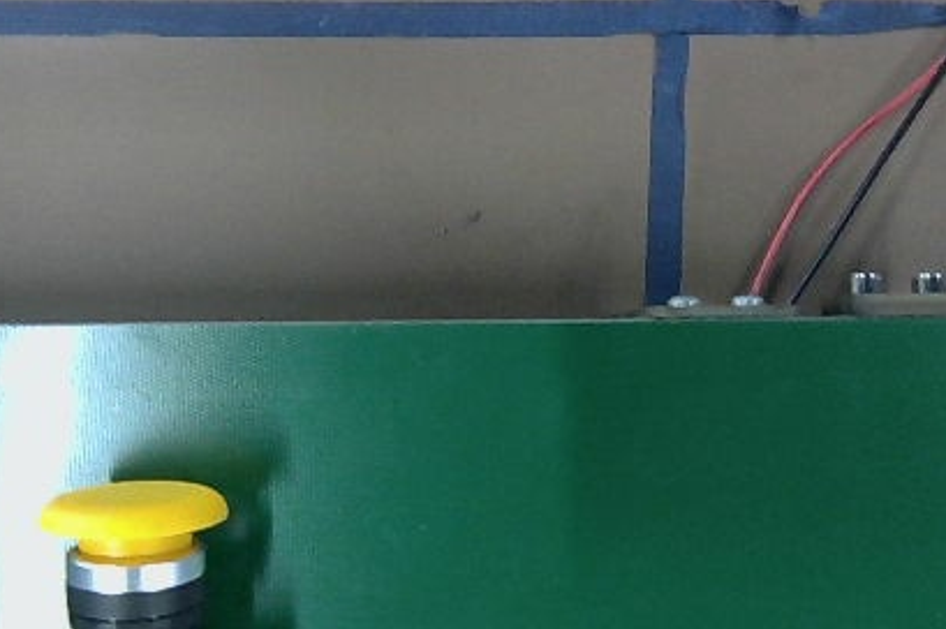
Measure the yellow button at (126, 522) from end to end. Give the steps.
Physical size ≈ 3.8 cm
Opposite edges: (40, 522), (218, 522)
Apparent size = 218 − 40 = 178 px
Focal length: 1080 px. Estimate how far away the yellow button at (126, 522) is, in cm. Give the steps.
Depth = focal length × physical size / apparent size = 1080 × 3.8 / 178 = 23.1 cm
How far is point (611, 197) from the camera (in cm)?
31.1
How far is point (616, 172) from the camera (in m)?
0.311
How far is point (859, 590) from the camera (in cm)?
24.6
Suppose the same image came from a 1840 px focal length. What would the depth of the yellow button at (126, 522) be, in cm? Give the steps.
Depth = focal length × physical size / apparent size = 1840 × 3.8 / 178 = 39.3 cm
